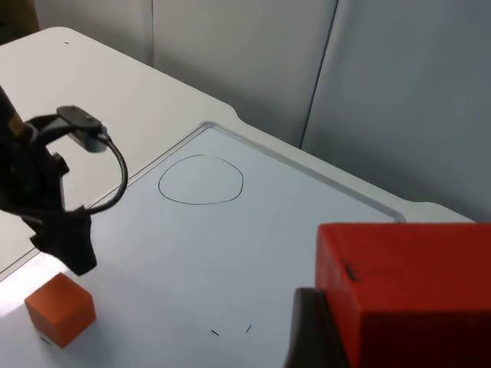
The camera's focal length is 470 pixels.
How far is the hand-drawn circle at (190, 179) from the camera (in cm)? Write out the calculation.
True size: about 13.3 cm
Endpoints: (159, 179), (242, 179)
Apparent size = 242 - 159 = 83 px
Distance from the camera = focal length * true size / apparent size = 470 * 13.3 / 83 = 75.3 cm
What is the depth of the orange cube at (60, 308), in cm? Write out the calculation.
True size: about 6.7 cm
Endpoints: (38, 329), (83, 289)
Apparent size = sqrt((83 - 38)^2 + (329 - 289)^2) = 60 px
Distance from the camera = focal length * true size / apparent size = 470 * 6.7 / 60 = 52.5 cm
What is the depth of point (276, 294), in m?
0.607
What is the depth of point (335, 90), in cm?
82.4
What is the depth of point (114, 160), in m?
0.766
